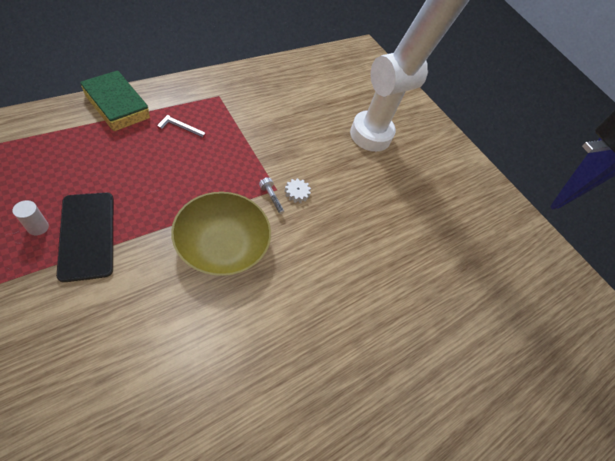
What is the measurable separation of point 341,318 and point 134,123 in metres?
0.492

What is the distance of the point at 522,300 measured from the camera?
65.9 centimetres

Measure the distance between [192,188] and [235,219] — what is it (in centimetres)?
9.4

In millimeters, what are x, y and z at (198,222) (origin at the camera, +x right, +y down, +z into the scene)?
(-168, -13, 610)

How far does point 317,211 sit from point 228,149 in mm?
199

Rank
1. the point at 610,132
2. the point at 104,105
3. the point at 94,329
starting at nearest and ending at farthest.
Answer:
1. the point at 610,132
2. the point at 94,329
3. the point at 104,105

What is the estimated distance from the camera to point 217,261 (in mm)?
587

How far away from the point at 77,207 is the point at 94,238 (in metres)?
0.061

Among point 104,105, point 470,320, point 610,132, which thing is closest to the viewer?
point 610,132

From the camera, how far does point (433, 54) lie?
8.260 ft

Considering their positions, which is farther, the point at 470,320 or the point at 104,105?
the point at 104,105

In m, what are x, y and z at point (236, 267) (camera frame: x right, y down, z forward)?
(-0.104, 0.055, 0.576)

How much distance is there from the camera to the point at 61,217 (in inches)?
22.57

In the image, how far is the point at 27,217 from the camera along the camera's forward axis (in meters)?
0.523

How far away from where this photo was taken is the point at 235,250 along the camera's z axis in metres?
0.602

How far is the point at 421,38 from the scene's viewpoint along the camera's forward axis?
0.577 meters

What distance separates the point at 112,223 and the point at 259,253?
223mm

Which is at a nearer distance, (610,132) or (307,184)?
(610,132)

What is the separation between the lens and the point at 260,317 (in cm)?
55.9

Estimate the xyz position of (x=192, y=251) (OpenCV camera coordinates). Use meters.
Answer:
(-0.170, 0.031, 0.582)

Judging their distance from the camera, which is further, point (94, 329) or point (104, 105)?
point (104, 105)

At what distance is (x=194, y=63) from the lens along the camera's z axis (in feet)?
6.719

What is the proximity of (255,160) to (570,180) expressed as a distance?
1.563 feet
